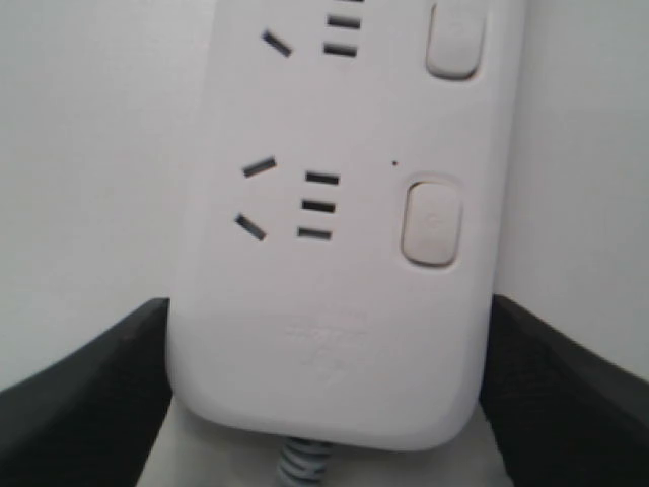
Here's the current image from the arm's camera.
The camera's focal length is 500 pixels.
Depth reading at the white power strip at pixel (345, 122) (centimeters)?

About 11.3 centimeters.

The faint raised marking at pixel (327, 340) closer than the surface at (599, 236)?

yes

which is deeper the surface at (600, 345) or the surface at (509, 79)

I think the surface at (600, 345).

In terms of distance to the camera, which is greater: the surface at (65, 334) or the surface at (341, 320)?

Probably the surface at (65, 334).

